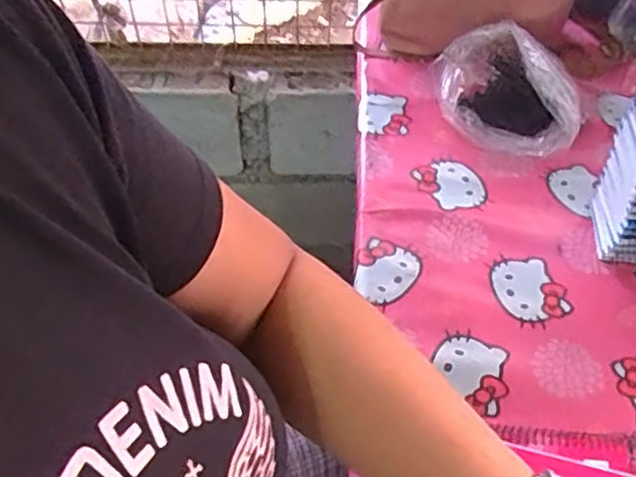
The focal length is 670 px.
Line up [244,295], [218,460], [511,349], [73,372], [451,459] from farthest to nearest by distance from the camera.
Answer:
[511,349]
[244,295]
[451,459]
[218,460]
[73,372]

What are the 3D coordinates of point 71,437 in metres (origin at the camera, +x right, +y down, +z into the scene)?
(-0.085, 0.069, 0.235)

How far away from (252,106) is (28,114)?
0.96 metres

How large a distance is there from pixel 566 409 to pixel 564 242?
0.660ft

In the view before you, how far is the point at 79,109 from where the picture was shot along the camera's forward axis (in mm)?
266

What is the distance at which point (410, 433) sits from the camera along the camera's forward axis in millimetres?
329

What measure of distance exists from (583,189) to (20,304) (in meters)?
0.69

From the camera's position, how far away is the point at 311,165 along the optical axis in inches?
53.23

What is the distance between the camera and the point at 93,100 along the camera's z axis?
274mm

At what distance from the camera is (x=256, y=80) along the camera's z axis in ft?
3.95

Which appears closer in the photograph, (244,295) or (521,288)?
(244,295)

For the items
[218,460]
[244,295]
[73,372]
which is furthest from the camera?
[244,295]

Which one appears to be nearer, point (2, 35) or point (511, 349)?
point (2, 35)

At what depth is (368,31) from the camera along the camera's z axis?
92.6 cm

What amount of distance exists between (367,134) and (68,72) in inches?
22.97

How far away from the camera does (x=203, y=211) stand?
1.106 feet

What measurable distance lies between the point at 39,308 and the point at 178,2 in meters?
0.99

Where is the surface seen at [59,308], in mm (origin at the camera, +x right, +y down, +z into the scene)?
(-90, 25, 239)

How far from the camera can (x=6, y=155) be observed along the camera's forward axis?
0.774 ft

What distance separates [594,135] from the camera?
840mm

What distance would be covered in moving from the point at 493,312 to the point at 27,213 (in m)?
0.52

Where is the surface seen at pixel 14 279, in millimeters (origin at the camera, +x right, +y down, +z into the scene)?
(-100, 14, 226)

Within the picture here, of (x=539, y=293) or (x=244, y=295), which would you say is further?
(x=539, y=293)
